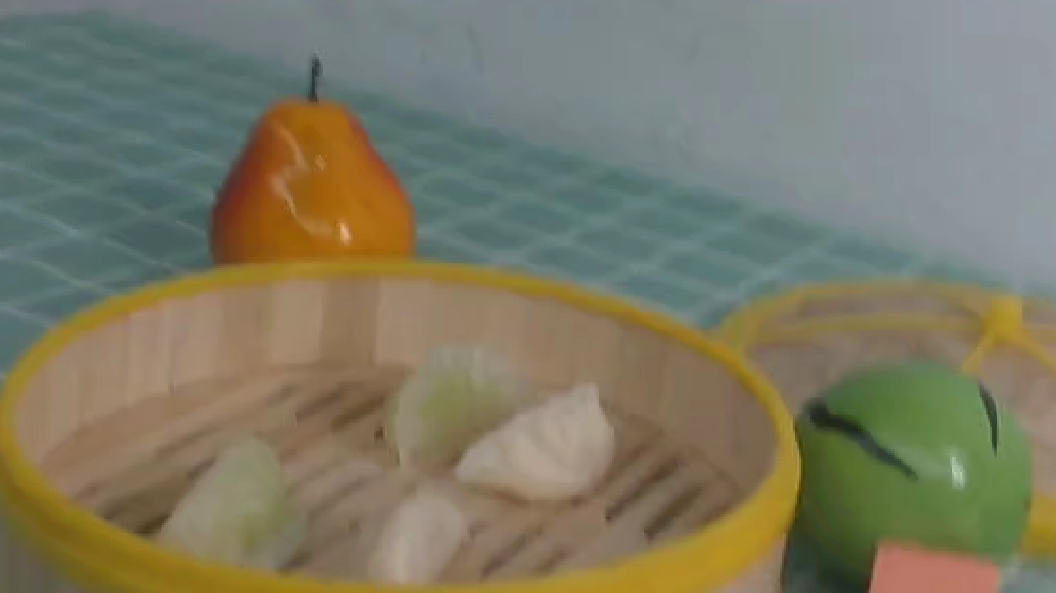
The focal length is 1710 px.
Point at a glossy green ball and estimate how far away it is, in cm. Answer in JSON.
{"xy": [909, 442], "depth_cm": 51.8}
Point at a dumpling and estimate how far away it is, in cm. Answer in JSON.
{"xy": [541, 457], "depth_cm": 51.8}
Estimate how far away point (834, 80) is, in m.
0.886
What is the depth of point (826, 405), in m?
0.543
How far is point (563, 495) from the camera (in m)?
0.519
